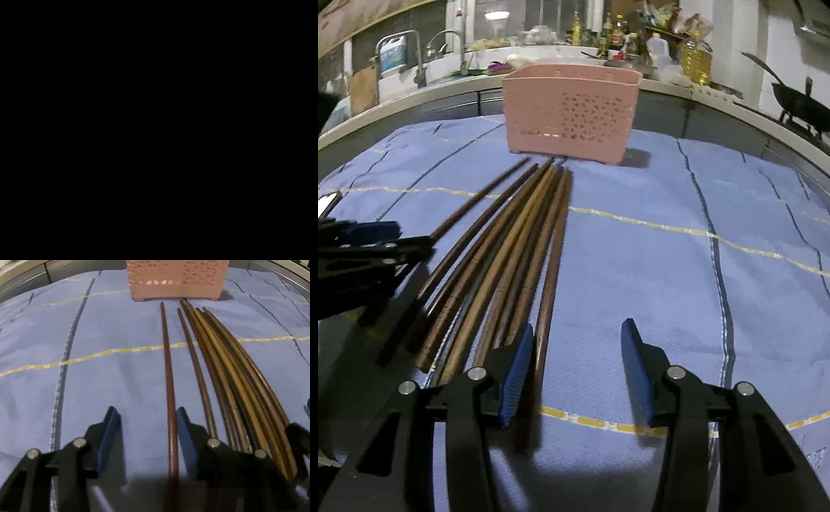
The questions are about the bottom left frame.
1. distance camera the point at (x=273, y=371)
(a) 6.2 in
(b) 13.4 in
(a) 6.2 in
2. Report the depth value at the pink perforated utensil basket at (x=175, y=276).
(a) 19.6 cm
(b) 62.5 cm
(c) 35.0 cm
(a) 19.6 cm
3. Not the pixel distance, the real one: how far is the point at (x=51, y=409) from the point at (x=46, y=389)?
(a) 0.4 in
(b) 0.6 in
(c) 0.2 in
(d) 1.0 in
(d) 1.0 in
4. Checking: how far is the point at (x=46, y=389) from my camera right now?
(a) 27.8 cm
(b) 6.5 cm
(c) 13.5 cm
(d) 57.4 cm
(c) 13.5 cm
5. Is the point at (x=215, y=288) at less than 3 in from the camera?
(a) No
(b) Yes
(a) No
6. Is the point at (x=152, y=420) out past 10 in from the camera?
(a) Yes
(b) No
(b) No
